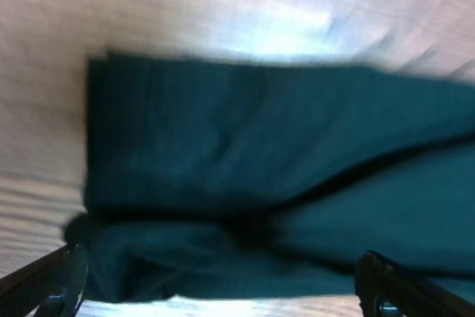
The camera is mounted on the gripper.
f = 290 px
Could you tell me how far to the left or right the dark cloth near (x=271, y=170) is from the fingers, in centimetres? Tell me briefly. Answer: Maybe 2.9 centimetres right.
Tell me how much farther the gripper must advance to line up with the dark cloth. In centimetres, please. Tell me briefly. Answer: 7.7 centimetres.
